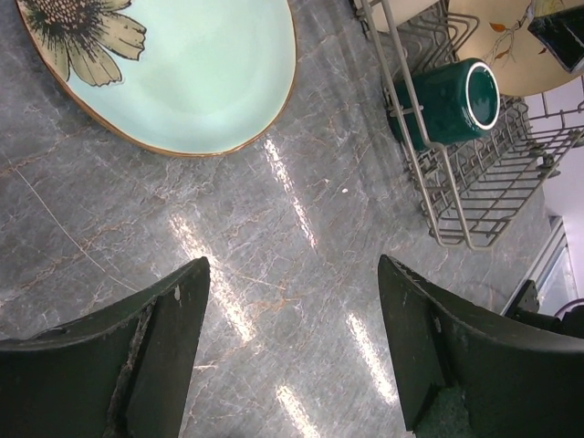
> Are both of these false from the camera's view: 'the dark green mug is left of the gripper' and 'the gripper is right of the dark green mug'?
Yes.
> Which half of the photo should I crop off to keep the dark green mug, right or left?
Left.
